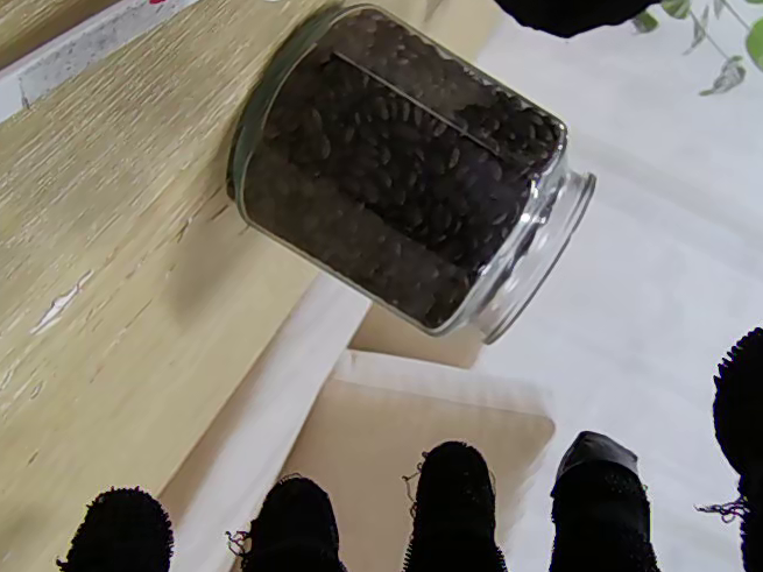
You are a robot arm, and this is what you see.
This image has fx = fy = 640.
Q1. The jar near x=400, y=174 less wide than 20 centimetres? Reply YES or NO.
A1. YES

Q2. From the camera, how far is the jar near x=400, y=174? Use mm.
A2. Around 254 millimetres.

